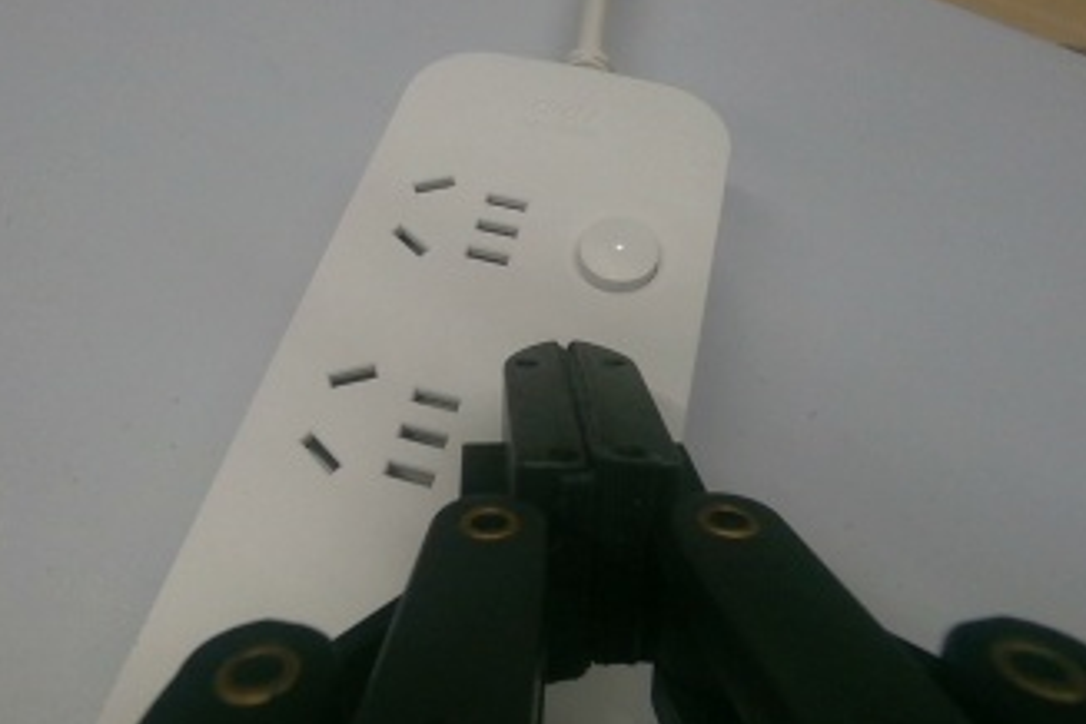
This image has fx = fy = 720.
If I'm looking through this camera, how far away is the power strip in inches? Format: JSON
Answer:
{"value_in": 4.7}
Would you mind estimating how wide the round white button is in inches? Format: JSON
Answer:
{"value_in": 0.5}
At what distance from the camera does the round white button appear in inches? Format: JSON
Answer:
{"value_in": 5.0}
